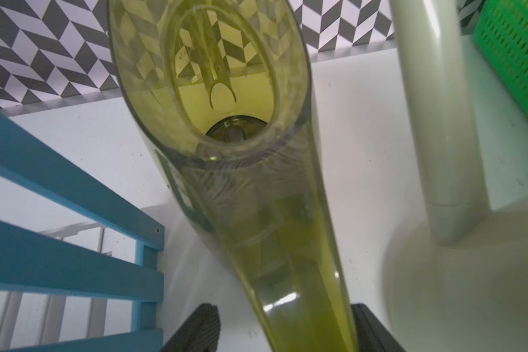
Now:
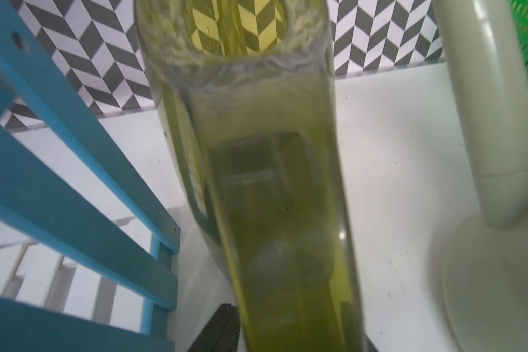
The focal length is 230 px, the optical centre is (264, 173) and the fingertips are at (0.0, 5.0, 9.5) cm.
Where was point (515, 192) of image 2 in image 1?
[454, 220]
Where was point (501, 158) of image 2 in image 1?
[445, 192]
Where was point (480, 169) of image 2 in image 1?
[429, 196]
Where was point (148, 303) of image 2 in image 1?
[137, 304]
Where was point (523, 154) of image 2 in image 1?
[464, 191]
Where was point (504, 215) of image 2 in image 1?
[445, 236]
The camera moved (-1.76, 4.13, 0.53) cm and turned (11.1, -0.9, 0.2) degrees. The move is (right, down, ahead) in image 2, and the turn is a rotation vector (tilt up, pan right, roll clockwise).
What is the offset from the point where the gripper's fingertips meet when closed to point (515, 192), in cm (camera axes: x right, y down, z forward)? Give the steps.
In image 1: (454, 220)
Lens distortion: small
Without the rotation = (454, 220) rotated by (-11.1, 0.9, -0.2) degrees = (472, 269)
Disparity in y = 269 − 192 = 77 px
Pixels from centre = 269 − 173 = 96 px
Depth = (focal length × move down − pixels from centre × move ahead) ÷ disparity = (230 × 4.13 − 96 × 0.53) ÷ 77 = (949.9 − 50.88) ÷ 77 = 899.02 ÷ 77 = 11.7 cm
Right of the camera = (x − centre x) × depth ÷ focal length = (515 − 264) × 11.7 ÷ 230 = 12.8 cm
Down from the camera = (y − centre y) × depth ÷ focal length = (192 − 173) × 11.7 ÷ 230 = 1.0 cm
From the fingertips = (right, down, depth) − fingertips = (12.8, 1.0, 11.7) − (0.0, 5.0, 9.5) = (12.8, -4.0, 2.2) cm
Is that point where the fingertips would close? no
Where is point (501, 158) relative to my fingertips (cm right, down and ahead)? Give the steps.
In image 1: (445, 192)
Lens distortion: small
Without the rotation = (445, 192) rotated by (-11.1, 0.9, -0.2) degrees = (458, 238)
Disparity in y = 238 − 158 = 80 px
Pixels from centre = 238 − 173 = 65 px
Depth = (focal length × move down − pixels from centre × move ahead) ÷ disparity = (230 × 4.13 − 65 × 0.53) ÷ 80 = (949.9 − 34.45) ÷ 80 = 915.45 ÷ 80 = 11.4 cm
Right of the camera = (x − centre x) × depth ÷ focal length = (501 − 264) × 11.4 ÷ 230 = 11.7 cm
Down from the camera = (y − centre y) × depth ÷ focal length = (158 − 173) × 11.4 ÷ 230 = -0.7 cm
From the fingertips = (right, down, depth) − fingertips = (11.7, -0.7, 11.4) − (0.0, 5.0, 9.5) = (11.7, -5.7, 1.9) cm
Is that point where the fingertips would close? no
